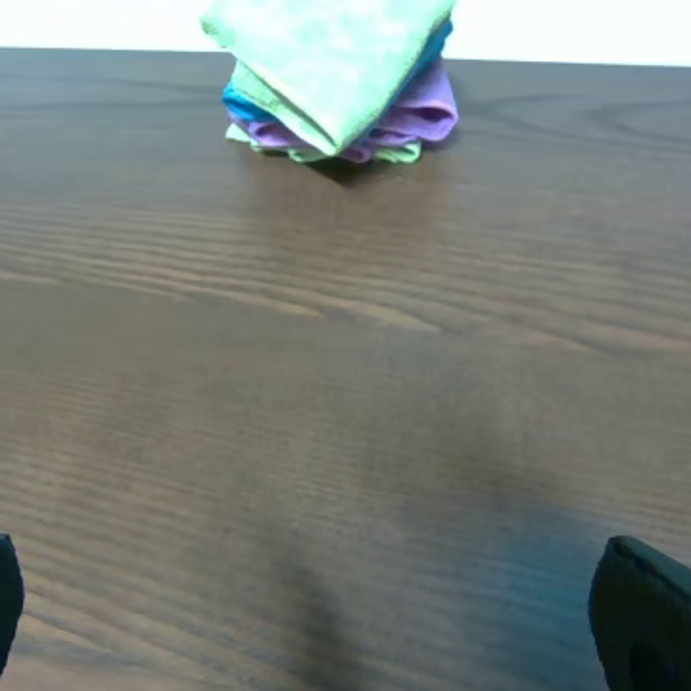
How far must you still advance to be level with the purple cloth at column 421, row 116, in m? Tell me briefly. 0.375 metres or so.
What lateral offset separates the purple cloth at column 421, row 116 from the gripper's fingertips, in m? Tell me briefly. 0.081 metres right to line up with the purple cloth at column 421, row 116.
Quick one: in the hand's frame, is the purple cloth at column 421, row 116 up or down from the tool line, and how far, in m? Tell me briefly. Target offset 0.027 metres up.
